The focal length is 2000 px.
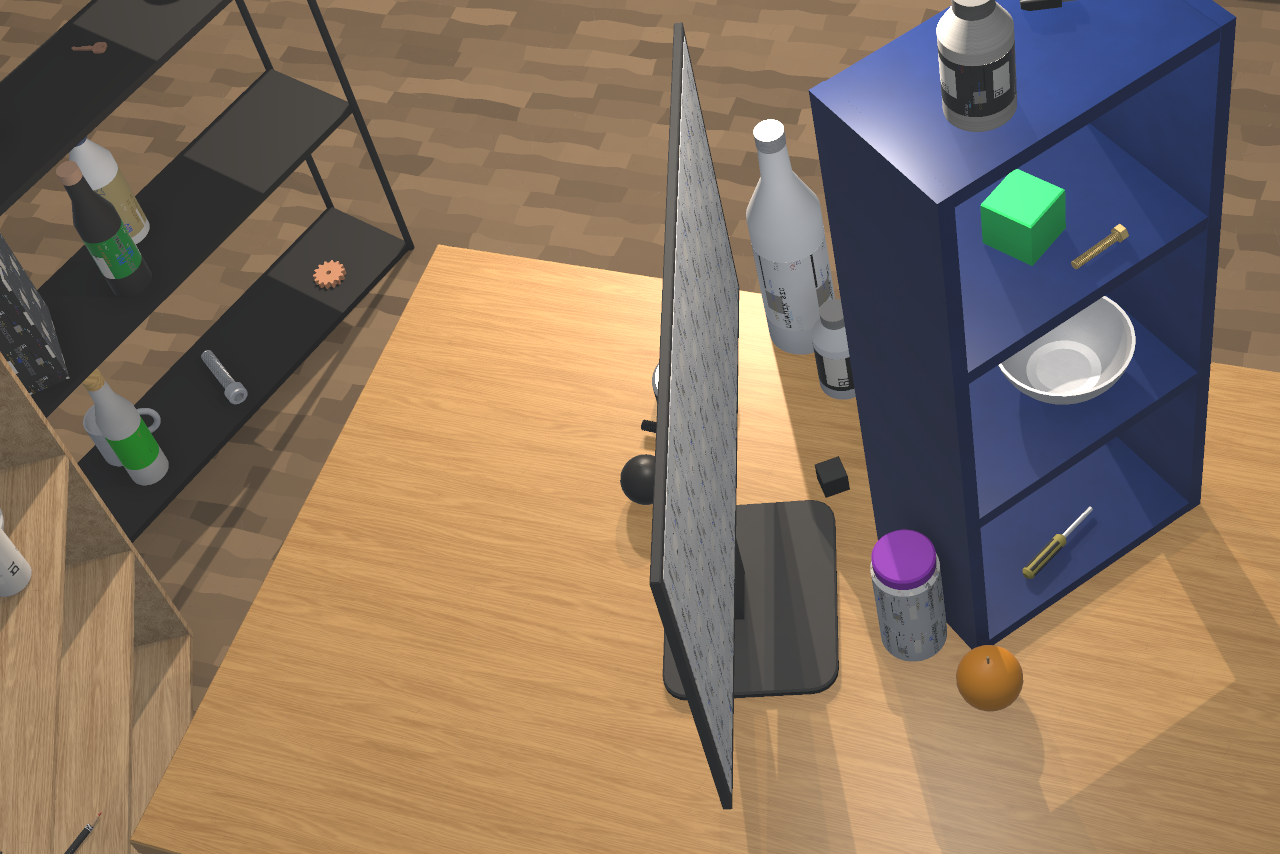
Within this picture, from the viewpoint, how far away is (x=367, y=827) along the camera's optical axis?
6.249 feet

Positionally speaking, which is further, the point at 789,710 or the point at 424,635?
the point at 424,635

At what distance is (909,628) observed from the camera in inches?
72.88

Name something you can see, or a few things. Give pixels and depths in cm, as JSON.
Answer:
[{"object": "bottle", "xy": [787, 244], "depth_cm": 201.3}, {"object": "jar", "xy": [908, 595], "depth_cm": 180.7}]

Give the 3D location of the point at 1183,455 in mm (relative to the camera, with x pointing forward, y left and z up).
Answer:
(1894, -514, -27)

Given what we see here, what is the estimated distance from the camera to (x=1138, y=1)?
1488 millimetres

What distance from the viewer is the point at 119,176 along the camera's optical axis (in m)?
2.82

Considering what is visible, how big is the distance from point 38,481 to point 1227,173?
1785mm

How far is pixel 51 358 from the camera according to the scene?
8.941 ft

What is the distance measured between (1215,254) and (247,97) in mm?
1791

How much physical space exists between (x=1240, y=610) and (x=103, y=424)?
1713 millimetres

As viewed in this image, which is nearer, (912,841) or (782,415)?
(912,841)

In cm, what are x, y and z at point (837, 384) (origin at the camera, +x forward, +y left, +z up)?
(208.8, -20.6, 4.4)

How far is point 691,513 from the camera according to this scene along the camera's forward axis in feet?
5.21

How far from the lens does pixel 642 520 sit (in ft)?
6.76

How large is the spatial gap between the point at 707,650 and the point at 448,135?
1938mm

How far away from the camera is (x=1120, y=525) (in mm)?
1938

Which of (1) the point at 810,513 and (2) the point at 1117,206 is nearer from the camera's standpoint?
(2) the point at 1117,206
